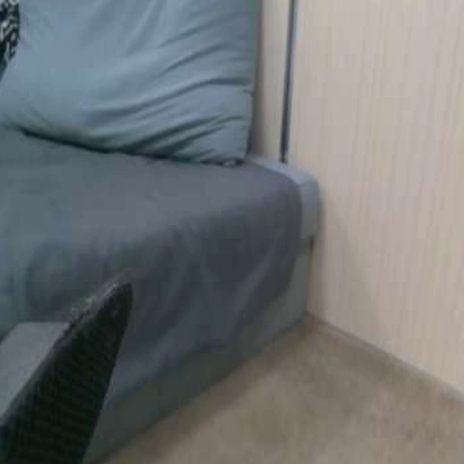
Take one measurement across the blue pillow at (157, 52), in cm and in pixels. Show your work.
Actual span ≈ 58.5 cm
Edge pixels: (20, 40), (256, 61)
Span in the image = sqrt((256 - 20)^2 + (61 - 40)^2) = 237 px
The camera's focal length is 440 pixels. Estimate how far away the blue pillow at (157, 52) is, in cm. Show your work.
Distance = focal length * actual span / span in the image = 440 * 58.5 / 237 = 108.6 cm
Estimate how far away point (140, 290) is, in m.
0.635
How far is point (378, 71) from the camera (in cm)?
90.2
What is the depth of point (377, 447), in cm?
77.5
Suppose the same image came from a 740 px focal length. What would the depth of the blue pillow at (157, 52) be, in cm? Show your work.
Distance = focal length * actual span / span in the image = 740 * 58.5 / 237 = 182.7 cm
